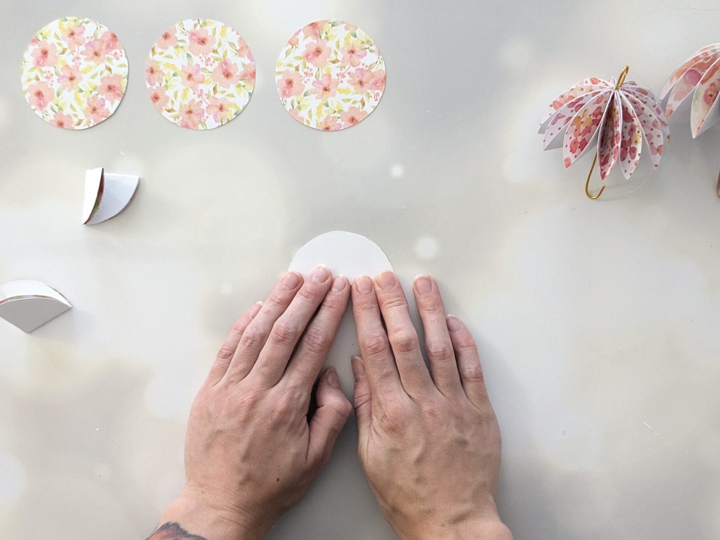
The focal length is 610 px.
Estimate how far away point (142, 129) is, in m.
0.433
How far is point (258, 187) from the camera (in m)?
0.433
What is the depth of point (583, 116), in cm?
39.8
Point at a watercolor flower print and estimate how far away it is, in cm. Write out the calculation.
Pixel: (74, 73)
Endpoints: (68, 128), (81, 18)
Apparent span = sqrt((81 - 68)**2 + (128 - 18)**2) = 111 px
Real span ~ 7.8 cm
Depth = focal length * real span / apparent span = 610 * 7.8 / 111 = 42.9 cm
